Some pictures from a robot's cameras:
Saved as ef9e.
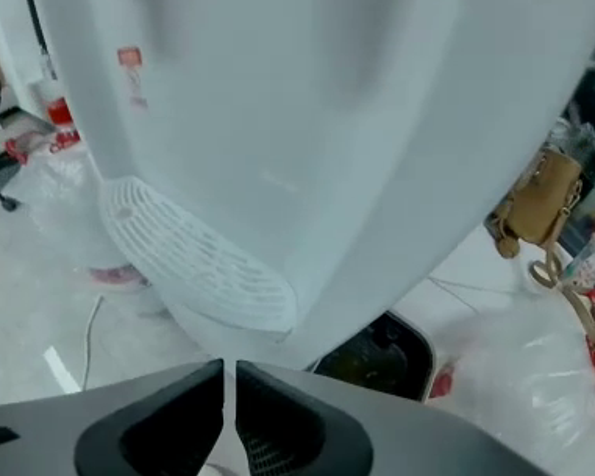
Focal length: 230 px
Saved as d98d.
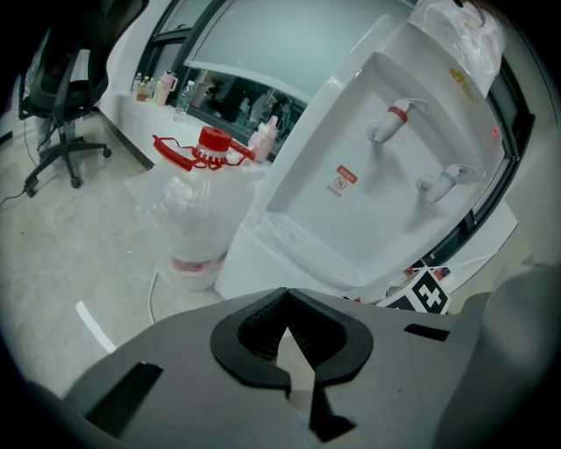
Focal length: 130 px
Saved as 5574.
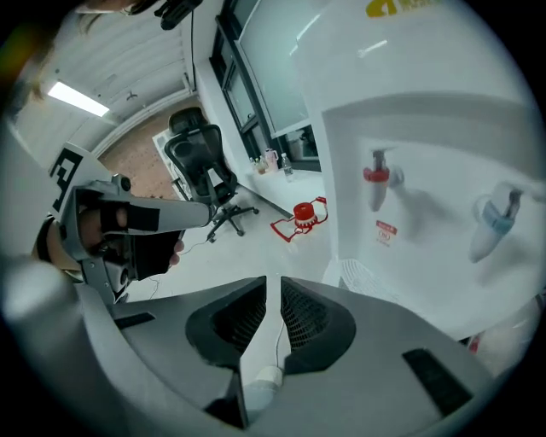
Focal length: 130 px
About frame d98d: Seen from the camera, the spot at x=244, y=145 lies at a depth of 71 cm.
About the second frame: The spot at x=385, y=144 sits 14 cm from the camera.
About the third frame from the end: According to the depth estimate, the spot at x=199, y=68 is 9 cm from the camera.
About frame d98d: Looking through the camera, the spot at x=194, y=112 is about 69 cm away.
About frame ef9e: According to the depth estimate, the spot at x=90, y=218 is 26 cm from the camera.
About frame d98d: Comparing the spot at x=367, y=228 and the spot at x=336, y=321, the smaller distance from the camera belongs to the spot at x=336, y=321.
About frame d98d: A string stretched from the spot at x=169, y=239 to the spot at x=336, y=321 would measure 30 cm.
